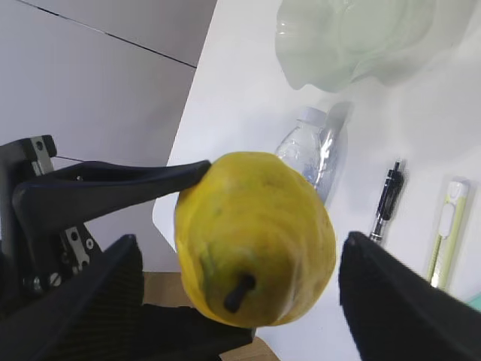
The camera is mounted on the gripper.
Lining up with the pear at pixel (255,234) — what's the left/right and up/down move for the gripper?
right 6 millimetres, up 6 millimetres
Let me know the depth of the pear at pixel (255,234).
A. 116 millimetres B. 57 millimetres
A. 116 millimetres
